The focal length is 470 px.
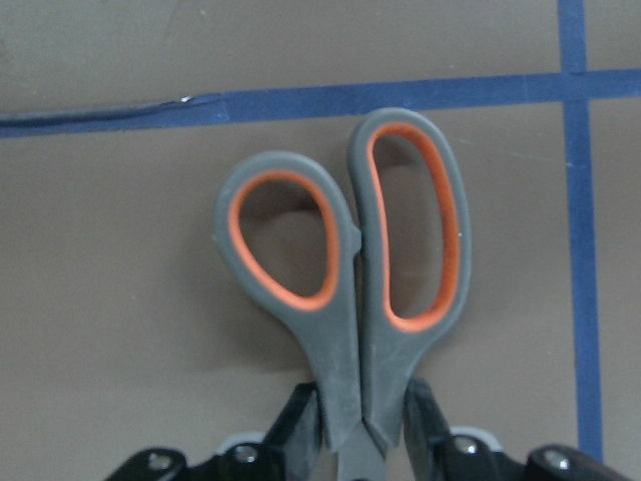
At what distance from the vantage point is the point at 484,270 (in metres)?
0.163

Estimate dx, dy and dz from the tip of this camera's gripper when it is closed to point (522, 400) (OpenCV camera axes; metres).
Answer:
(0.060, -0.001, 0.007)

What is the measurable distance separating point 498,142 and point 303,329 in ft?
0.301

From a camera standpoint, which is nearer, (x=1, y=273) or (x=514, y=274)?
(x=1, y=273)

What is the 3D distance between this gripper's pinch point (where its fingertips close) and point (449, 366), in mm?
36

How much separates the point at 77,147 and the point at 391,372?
0.119 metres

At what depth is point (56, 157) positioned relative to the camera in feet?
0.466

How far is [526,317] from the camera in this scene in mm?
166

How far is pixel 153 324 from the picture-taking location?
14.9cm

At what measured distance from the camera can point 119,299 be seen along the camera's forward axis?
5.81 inches

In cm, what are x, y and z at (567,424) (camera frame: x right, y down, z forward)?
(9.0, 6.7, 17.0)

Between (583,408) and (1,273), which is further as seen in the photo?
(583,408)

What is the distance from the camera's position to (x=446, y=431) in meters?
0.123

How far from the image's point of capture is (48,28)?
0.459 ft

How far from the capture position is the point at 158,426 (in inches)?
5.98

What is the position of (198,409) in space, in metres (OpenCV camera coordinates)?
(-0.040, 0.055, 0.153)

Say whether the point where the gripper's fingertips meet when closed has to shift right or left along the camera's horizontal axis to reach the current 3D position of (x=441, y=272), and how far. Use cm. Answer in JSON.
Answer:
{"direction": "right", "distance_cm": 2.9}

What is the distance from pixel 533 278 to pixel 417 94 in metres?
0.076

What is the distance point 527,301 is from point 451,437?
0.070 metres

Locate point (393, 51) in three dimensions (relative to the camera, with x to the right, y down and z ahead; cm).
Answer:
(2.4, -6.3, 15.4)

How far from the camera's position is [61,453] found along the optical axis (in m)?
0.149

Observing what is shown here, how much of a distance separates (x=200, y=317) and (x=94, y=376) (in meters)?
0.038
